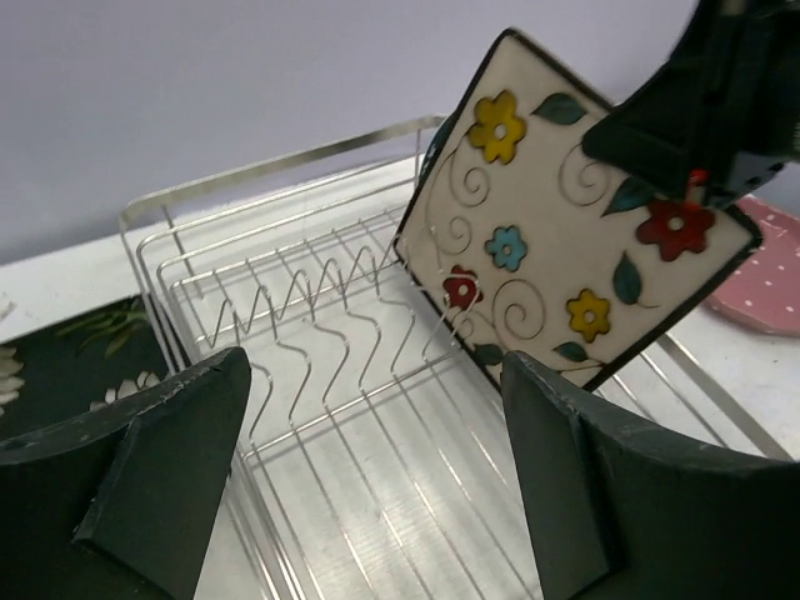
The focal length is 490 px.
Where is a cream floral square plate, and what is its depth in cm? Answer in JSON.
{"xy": [548, 255], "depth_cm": 34.6}
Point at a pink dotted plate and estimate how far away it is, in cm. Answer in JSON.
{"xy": [759, 296], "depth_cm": 51.4}
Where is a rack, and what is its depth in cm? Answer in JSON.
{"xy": [373, 486], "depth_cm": 37.5}
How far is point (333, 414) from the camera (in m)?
0.404
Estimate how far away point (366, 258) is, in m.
0.502
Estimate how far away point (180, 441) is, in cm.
10.2
